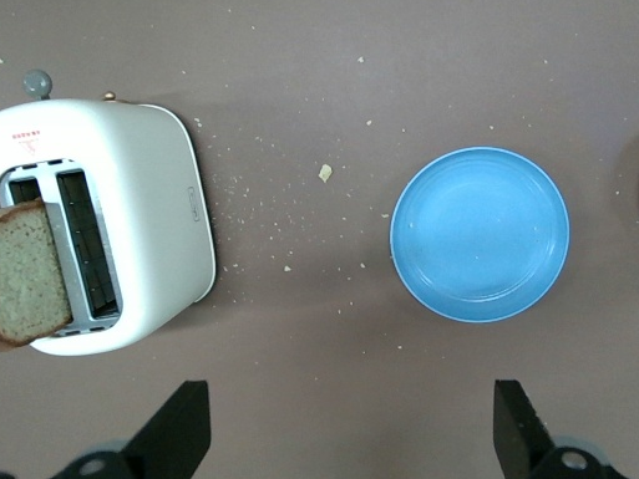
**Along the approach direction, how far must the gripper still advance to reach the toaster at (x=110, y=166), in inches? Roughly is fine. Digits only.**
9

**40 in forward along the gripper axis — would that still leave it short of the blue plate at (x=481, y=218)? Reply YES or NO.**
NO.

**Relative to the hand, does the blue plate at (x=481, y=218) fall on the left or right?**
right

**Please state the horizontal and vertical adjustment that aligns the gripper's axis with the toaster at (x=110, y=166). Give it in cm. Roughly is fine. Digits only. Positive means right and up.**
(-22, 8)

